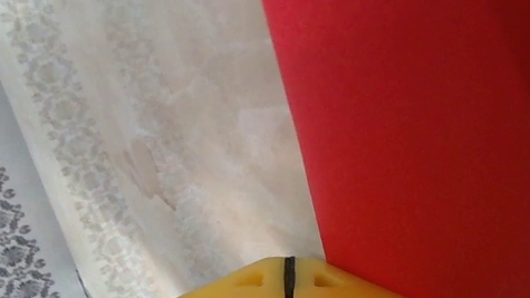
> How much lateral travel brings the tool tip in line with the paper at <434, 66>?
Right 0.017 m
